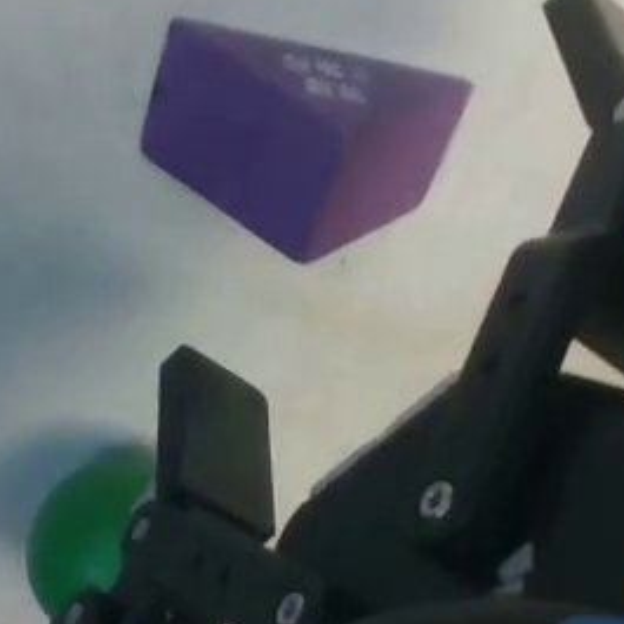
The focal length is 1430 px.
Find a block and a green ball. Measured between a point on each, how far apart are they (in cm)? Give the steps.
Block: pixel (314, 142), depth ≈ 24.5 cm
Green ball: pixel (78, 528), depth ≈ 30.4 cm
Gap across the image ≈ 8.4 cm
Depth gap = 30.4 - 24.5 = 5.9 cm
Straight-line distance = √(gap across the image² + depth gap²) = √(8.4² + 5.9²) = 10.3 cm
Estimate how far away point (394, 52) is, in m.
0.27
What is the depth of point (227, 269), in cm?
29.7
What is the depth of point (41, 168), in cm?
27.9
